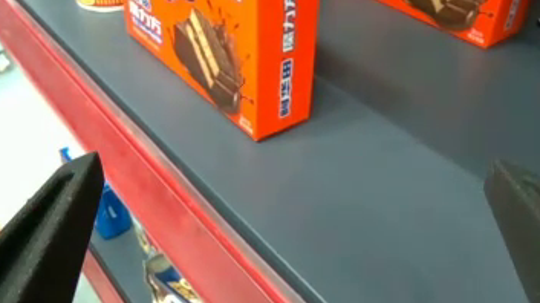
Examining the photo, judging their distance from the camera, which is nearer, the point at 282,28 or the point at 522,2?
the point at 282,28

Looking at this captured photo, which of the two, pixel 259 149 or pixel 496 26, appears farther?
pixel 496 26

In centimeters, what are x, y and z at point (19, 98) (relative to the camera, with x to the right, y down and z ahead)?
(-82.5, -17.2, 164.2)

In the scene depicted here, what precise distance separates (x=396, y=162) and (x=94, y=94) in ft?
0.769

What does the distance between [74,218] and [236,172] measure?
7.97 inches

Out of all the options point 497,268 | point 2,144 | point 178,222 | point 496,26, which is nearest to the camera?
point 497,268

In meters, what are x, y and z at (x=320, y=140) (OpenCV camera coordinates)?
(0.032, -0.007, 0.326)

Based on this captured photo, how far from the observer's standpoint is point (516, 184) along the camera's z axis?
111 millimetres

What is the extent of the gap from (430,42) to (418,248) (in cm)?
23.1

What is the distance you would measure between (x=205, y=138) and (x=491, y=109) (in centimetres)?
20.0

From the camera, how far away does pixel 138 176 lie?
344 mm

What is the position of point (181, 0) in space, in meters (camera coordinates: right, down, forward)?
(-0.060, -0.101, 0.344)

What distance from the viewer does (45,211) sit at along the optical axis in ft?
0.328

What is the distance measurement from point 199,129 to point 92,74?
0.384ft

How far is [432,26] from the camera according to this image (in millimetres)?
454

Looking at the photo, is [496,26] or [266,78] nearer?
[266,78]

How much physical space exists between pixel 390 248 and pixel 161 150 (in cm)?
16.1

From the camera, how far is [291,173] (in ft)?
0.991

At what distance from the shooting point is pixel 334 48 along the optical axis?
0.418 m

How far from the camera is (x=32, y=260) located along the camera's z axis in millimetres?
86

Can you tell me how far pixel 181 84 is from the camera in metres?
0.374

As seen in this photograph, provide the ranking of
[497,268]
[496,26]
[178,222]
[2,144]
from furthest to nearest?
[2,144] → [496,26] → [178,222] → [497,268]

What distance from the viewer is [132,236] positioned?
771mm
